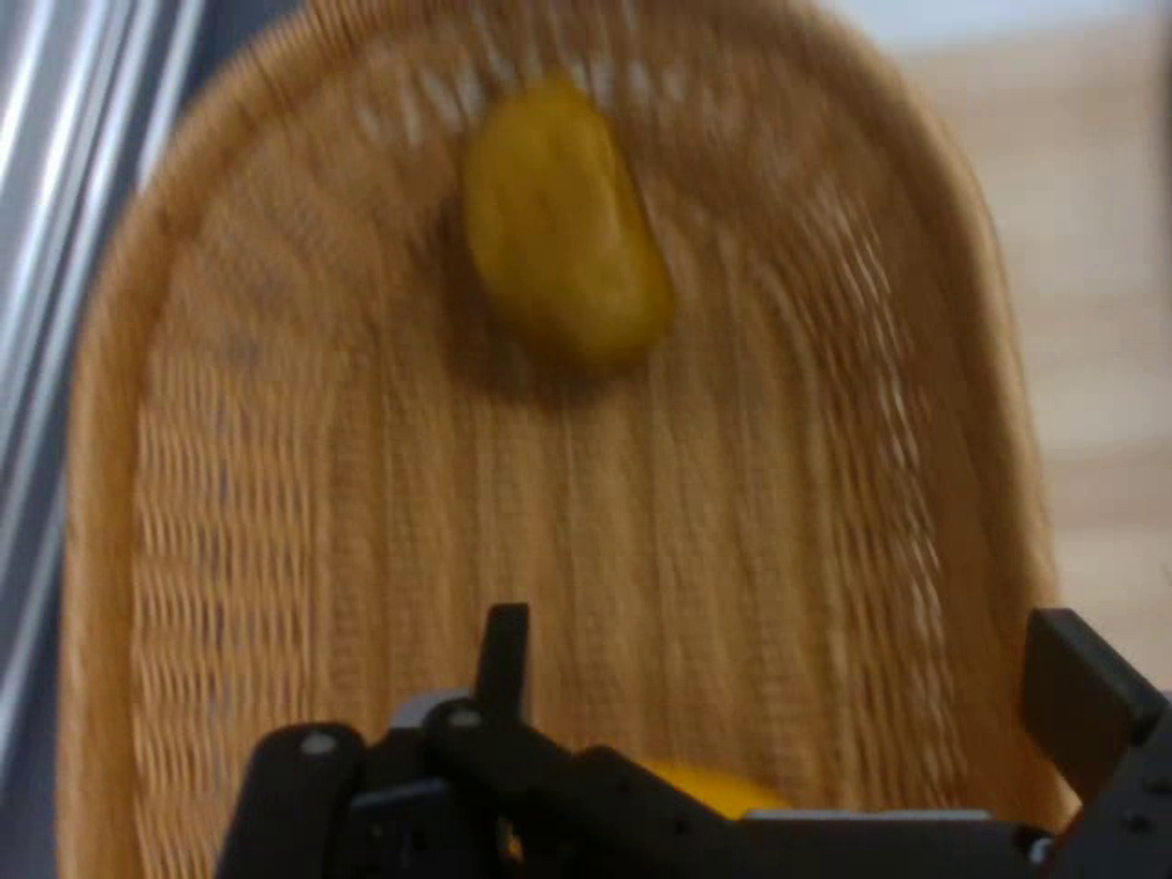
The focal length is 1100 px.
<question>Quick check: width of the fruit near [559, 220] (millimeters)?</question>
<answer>53 mm</answer>
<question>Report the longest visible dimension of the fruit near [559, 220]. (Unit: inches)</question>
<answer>3.4 in</answer>
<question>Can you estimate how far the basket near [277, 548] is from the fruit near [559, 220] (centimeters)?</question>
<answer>14.0 cm</answer>
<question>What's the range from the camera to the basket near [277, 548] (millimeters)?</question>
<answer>357 mm</answer>
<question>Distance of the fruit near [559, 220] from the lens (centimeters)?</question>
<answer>31.7 cm</answer>
